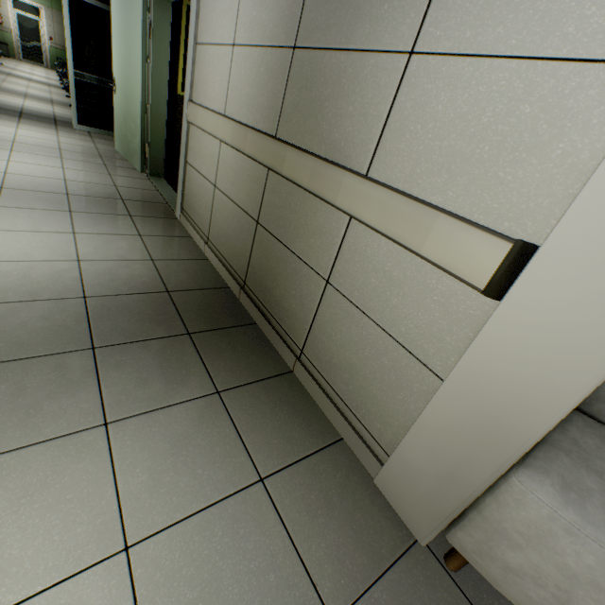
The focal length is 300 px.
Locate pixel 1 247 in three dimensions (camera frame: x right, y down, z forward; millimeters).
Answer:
(-2111, -388, 2121)

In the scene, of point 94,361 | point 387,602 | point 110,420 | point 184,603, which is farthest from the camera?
point 94,361

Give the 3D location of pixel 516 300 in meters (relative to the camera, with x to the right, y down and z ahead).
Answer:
(0.63, -0.01, 0.89)

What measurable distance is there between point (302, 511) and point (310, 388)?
64 centimetres

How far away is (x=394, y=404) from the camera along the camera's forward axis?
1.32 metres

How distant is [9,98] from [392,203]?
9475mm

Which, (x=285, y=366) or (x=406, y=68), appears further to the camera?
(x=285, y=366)

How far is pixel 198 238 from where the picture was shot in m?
3.02

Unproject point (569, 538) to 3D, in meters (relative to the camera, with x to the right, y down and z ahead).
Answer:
(0.76, 0.67, 0.86)

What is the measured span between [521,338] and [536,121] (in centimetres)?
61

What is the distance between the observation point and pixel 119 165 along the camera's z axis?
4594mm

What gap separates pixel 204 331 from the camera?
6.48 feet

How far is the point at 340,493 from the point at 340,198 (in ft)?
4.33

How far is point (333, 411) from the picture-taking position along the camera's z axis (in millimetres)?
1618

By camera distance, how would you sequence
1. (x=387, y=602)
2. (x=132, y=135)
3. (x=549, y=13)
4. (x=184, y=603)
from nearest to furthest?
(x=549, y=13) < (x=184, y=603) < (x=387, y=602) < (x=132, y=135)

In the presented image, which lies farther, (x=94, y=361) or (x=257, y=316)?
(x=257, y=316)

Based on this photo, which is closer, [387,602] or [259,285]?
[387,602]

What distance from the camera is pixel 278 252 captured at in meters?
1.93

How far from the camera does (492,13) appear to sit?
900mm

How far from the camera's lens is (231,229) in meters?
2.45

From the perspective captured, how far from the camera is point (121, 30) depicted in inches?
165

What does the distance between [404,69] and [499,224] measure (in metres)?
0.70

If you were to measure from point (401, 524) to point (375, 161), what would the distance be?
5.07 feet
